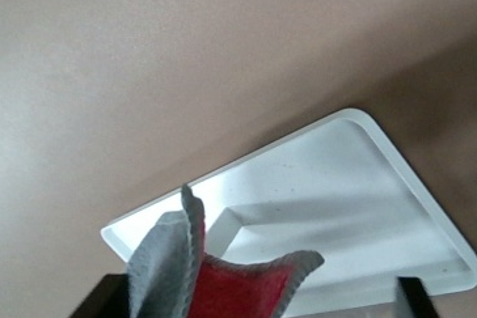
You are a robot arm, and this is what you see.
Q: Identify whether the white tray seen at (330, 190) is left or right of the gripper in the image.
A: Right.
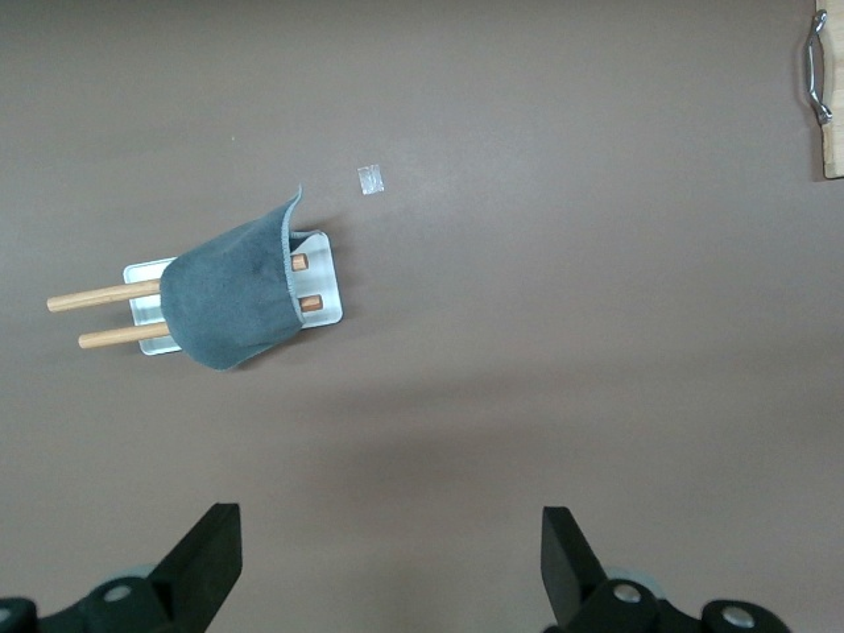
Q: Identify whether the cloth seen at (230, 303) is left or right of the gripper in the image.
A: Left.
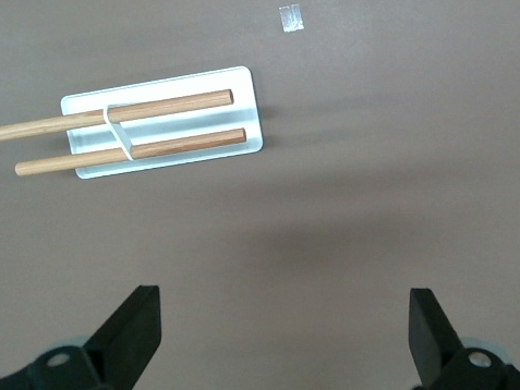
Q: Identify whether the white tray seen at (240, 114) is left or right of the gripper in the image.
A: Left.
